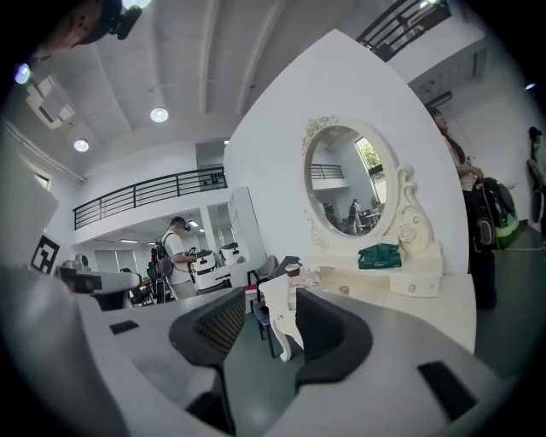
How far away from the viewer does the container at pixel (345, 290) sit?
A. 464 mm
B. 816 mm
A.

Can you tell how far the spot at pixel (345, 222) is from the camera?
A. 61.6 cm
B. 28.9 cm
A.

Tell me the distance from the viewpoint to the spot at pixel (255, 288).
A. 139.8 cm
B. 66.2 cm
A.

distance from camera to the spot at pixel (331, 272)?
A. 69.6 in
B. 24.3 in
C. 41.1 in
B.

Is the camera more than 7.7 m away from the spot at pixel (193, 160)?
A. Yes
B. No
B.

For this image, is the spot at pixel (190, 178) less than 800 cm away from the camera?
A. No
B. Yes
B.

